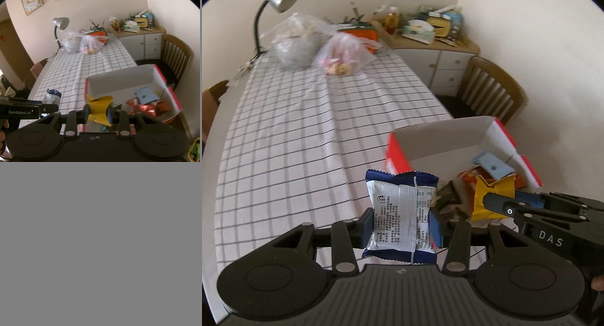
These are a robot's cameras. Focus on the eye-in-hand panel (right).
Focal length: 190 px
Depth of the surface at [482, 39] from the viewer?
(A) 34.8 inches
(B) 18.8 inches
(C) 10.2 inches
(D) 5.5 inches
A
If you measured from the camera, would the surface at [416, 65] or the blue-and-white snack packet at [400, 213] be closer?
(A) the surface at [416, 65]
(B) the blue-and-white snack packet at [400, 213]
B
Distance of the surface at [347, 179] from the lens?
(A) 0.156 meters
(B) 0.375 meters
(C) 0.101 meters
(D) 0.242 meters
B
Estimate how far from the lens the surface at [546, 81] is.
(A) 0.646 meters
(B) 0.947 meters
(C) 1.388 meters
A
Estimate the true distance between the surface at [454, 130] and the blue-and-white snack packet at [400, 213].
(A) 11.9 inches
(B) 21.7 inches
A
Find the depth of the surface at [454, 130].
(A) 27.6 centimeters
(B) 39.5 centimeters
B
